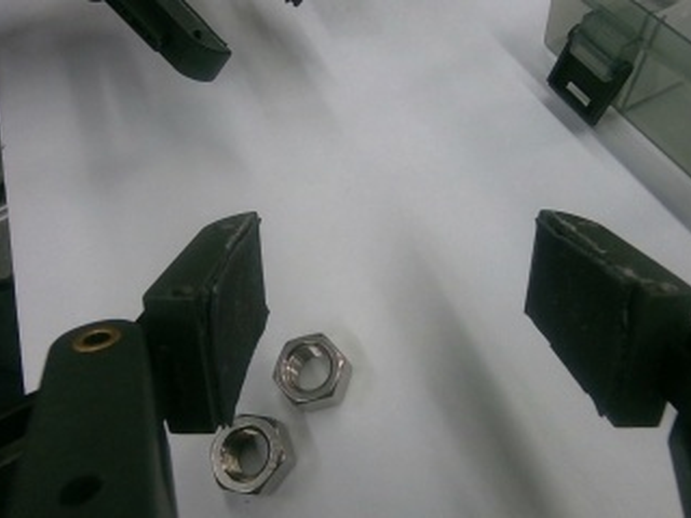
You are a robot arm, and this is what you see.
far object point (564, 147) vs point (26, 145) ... point (26, 145)
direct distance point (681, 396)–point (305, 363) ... 10.6cm
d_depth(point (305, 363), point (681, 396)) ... 8.2cm
